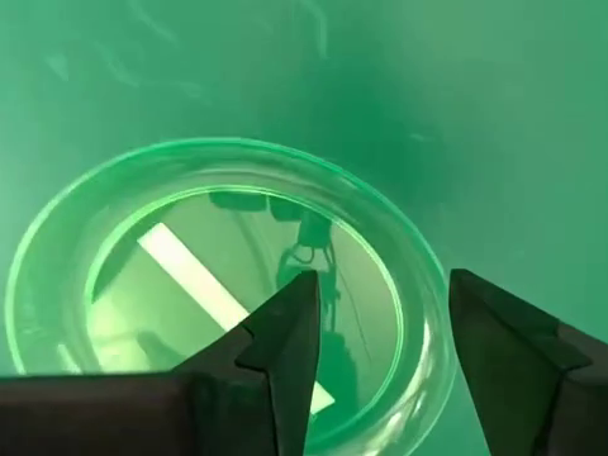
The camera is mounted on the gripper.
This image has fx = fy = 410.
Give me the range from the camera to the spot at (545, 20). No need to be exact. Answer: approx. 12 cm
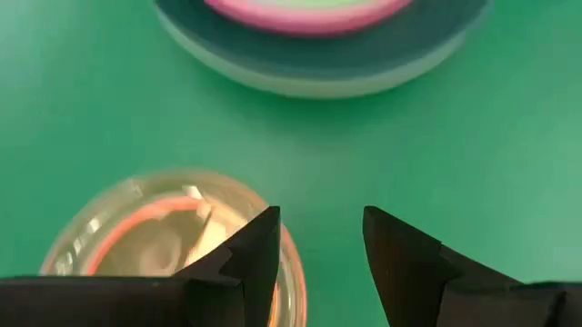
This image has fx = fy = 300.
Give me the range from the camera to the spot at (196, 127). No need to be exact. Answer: approx. 20 cm
